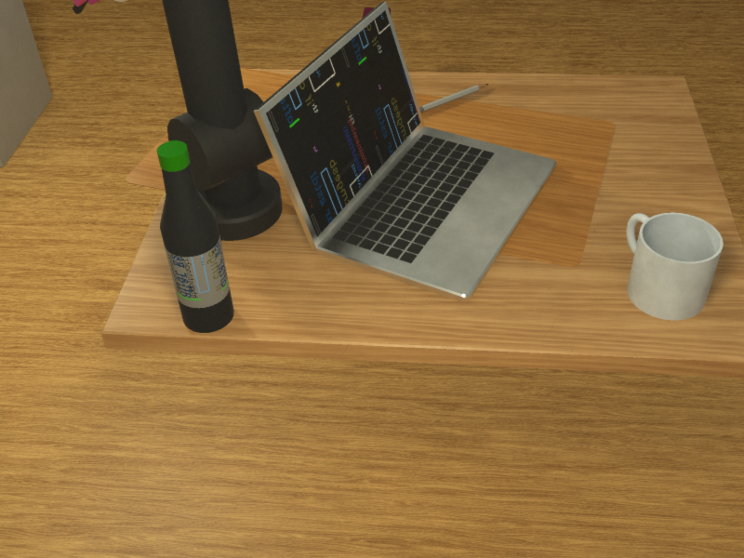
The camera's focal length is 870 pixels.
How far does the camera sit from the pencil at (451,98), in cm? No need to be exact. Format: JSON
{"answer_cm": 135}
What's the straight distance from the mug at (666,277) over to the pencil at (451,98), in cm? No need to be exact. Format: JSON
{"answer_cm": 53}
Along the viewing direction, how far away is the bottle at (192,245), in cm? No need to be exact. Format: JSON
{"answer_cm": 91}
